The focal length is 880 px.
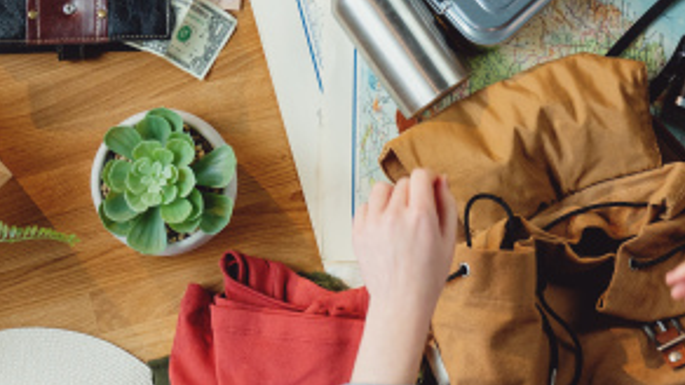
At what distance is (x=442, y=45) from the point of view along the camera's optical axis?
3.57 ft

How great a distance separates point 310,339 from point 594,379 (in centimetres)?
34

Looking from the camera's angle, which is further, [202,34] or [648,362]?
[202,34]

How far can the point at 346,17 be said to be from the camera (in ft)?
3.61

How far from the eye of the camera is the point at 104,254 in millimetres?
1186

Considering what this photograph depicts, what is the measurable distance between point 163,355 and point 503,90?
0.56 metres

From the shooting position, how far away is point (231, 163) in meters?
1.06

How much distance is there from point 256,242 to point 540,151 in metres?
0.39

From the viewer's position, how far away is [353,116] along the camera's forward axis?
117cm

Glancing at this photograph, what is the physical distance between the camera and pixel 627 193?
1015 mm

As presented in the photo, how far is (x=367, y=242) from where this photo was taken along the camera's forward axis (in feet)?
2.66

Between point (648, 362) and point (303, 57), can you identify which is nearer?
point (648, 362)

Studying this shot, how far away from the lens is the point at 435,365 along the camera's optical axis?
1.07m

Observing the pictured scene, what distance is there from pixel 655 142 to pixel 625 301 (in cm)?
21

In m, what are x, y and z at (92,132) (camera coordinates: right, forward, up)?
(-0.32, 1.20, 0.08)

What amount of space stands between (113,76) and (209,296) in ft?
1.04

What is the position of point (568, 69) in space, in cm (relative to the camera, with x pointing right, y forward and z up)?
(28, 106, 15)

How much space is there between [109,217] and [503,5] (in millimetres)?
532

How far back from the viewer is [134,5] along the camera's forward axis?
1.16 m

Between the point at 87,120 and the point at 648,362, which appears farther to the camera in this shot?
the point at 87,120

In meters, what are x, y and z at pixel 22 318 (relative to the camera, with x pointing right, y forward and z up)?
(-0.41, 1.19, -0.16)
